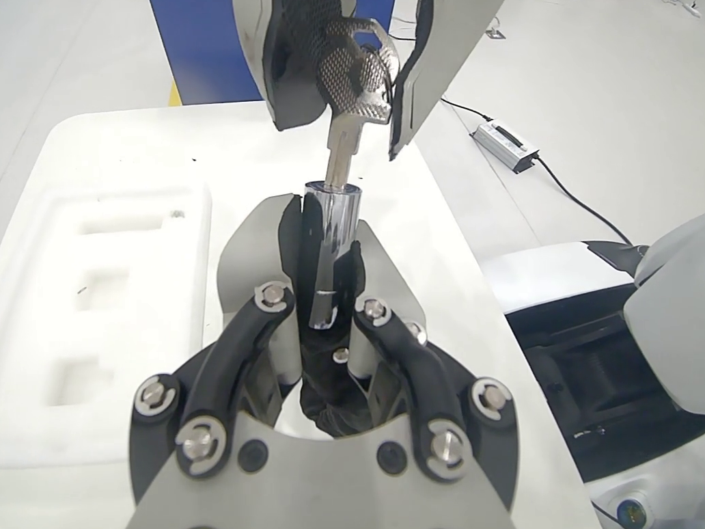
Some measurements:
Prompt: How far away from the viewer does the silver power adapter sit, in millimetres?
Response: 1436 mm.

